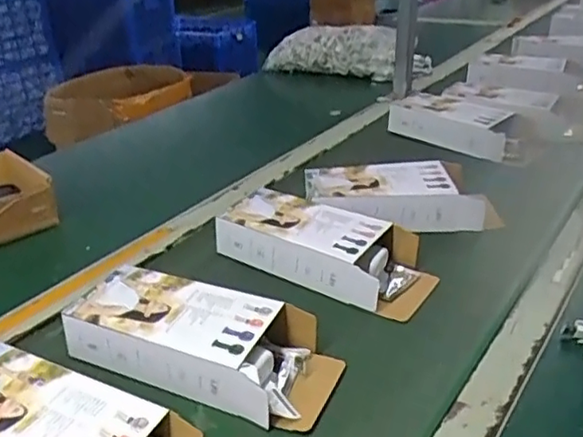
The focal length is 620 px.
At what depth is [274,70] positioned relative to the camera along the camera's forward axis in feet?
4.921

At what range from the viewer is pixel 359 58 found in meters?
1.403

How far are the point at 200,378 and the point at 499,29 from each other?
1.535 meters

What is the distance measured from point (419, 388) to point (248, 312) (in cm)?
18.4

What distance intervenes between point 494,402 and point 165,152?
1209 mm

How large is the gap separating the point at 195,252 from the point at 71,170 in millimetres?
951

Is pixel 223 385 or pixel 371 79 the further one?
pixel 371 79

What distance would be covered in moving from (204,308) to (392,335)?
20.3 centimetres

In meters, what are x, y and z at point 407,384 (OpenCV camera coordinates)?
(0.112, 0.161, 0.596)

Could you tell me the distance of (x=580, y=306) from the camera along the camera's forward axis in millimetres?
622

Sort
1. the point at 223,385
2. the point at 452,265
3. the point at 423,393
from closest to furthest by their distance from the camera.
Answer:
the point at 223,385
the point at 423,393
the point at 452,265

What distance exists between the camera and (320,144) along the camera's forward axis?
3.424ft

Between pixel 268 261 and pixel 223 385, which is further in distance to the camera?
pixel 268 261

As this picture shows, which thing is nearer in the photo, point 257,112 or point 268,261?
point 268,261

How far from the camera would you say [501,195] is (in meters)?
0.829

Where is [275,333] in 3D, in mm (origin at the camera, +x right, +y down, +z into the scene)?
(-16, 111, 597)

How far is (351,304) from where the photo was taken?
662mm

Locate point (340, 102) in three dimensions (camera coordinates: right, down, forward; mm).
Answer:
(112, -265, 1409)

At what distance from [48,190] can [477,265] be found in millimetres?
558

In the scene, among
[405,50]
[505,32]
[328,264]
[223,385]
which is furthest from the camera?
[505,32]

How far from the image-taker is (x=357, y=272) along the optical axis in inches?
25.34

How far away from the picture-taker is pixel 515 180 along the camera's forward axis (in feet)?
2.803

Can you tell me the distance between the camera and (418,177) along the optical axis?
811 millimetres
